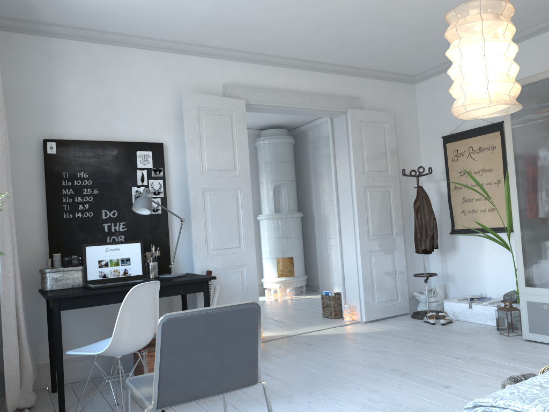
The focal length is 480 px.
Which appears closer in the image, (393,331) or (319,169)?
(393,331)

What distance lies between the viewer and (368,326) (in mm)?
4993

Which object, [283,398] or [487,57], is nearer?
[487,57]

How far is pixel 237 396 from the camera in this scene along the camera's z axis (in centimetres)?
312

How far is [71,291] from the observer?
3.24 meters

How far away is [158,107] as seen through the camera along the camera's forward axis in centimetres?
423

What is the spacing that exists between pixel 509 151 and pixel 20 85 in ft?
13.2

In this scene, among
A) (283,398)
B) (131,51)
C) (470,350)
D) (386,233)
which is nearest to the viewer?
(283,398)

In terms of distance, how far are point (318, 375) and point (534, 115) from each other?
5.28 m

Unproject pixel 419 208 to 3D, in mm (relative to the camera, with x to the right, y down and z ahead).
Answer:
(1593, -64, 5223)

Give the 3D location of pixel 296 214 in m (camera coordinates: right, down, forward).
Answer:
(0.35, -0.01, 7.70)

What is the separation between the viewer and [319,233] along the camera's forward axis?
7.82m

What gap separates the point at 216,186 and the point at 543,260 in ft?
15.8

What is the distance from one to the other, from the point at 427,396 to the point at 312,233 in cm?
529

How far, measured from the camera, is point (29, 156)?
369 centimetres

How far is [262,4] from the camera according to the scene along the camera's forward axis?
3667 millimetres

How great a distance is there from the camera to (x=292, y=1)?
3667 mm

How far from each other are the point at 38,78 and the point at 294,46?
2275 millimetres

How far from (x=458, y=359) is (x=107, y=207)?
301 centimetres

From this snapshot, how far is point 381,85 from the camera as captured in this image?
5596 mm

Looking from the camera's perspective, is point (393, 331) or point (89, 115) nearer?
point (89, 115)

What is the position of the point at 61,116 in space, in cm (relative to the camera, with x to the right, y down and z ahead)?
(-172, -79, 383)

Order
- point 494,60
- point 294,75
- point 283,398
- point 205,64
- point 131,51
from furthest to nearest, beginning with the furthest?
point 294,75
point 205,64
point 131,51
point 283,398
point 494,60
